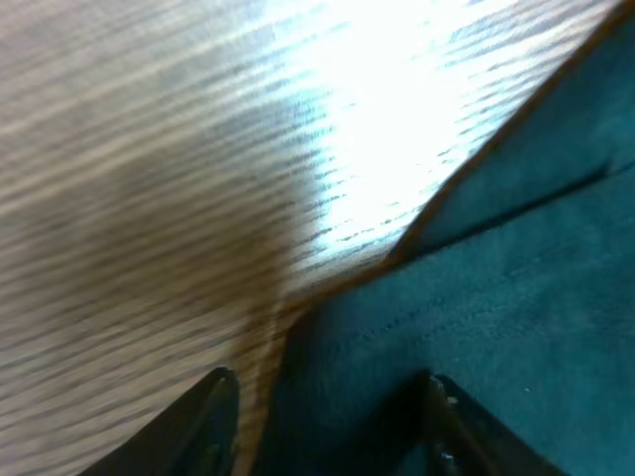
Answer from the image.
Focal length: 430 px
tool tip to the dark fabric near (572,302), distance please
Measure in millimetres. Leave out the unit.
76

